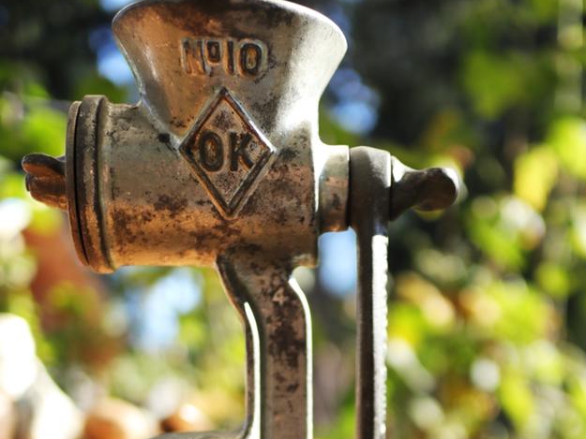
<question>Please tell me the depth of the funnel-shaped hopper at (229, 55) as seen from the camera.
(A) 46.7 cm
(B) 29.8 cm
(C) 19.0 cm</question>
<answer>A</answer>
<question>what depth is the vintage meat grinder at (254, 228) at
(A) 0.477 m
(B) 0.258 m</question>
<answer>A</answer>
